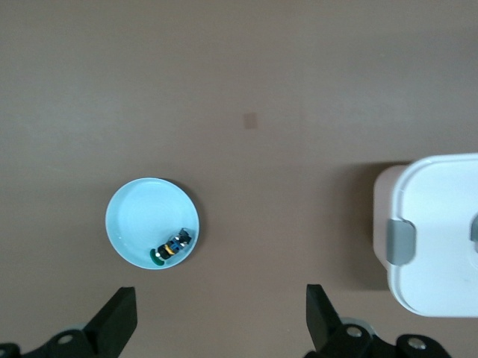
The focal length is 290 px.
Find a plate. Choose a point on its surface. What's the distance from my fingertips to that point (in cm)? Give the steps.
Where the fingertips would meet: at (223, 291), depth ~ 16.4 cm
Plate: at (134, 216), depth ~ 57.8 cm
Forward = object depth - fingertip depth = 57.8 - 16.4 = 41.4 cm
Right of the fingertips ~ -20.3 cm
Down from the fingertips ~ 0.7 cm
Straight-line distance = sqrt(forward**2 + right**2 + down**2) = sqrt(41.4**2 + (-20.3)**2 + 0.7**2) = 46.1 cm
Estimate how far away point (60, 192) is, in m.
0.58
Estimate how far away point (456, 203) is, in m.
0.39
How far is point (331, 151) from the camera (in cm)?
54.4
